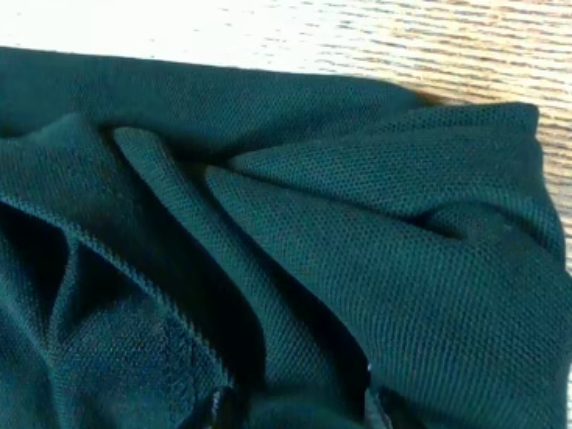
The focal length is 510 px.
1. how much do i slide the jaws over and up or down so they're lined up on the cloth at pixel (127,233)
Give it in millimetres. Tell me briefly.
38 mm to the left and 27 mm up.
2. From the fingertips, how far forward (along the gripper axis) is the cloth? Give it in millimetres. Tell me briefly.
22 mm forward.
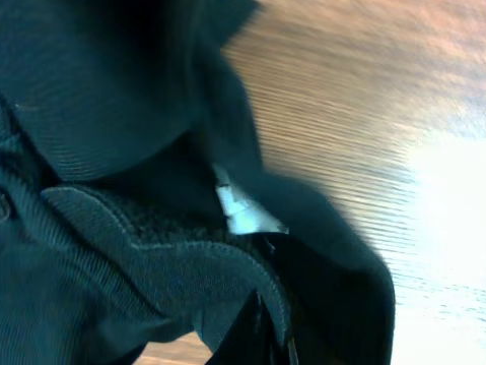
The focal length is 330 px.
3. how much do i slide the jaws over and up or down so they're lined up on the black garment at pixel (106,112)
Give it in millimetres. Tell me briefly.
74 mm to the left and 40 mm up.
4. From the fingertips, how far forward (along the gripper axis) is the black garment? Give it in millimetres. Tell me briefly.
64 mm forward.
